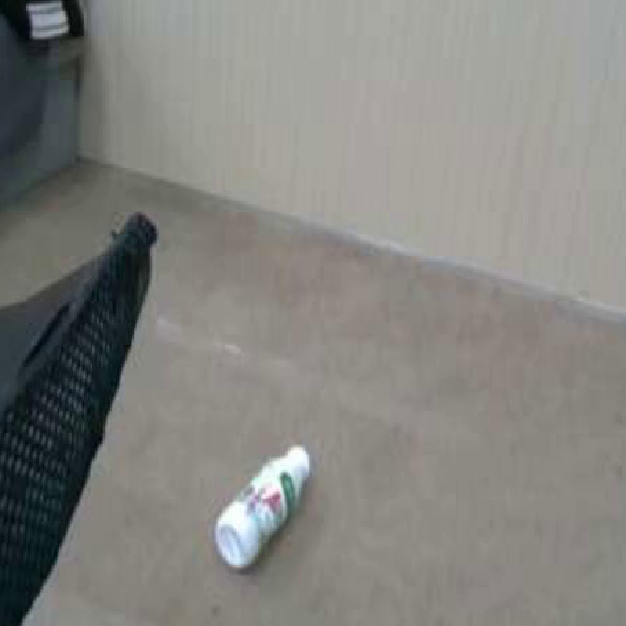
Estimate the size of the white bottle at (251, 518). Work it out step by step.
Actual span ~ 13.7 cm
Endpoints: (222, 556), (306, 452)
Span in the image = sqrt((306 - 222)**2 + (556 - 452)**2) = 134 px
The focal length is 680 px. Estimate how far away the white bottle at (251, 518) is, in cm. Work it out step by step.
Depth = focal length * actual span / span in the image = 680 * 13.7 / 134 = 69.5 cm
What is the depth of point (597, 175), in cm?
125.6
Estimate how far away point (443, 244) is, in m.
1.342
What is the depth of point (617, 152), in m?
1.240
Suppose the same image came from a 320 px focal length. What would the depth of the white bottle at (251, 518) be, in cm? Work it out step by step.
Depth = focal length * actual span / span in the image = 320 * 13.7 / 134 = 32.7 cm
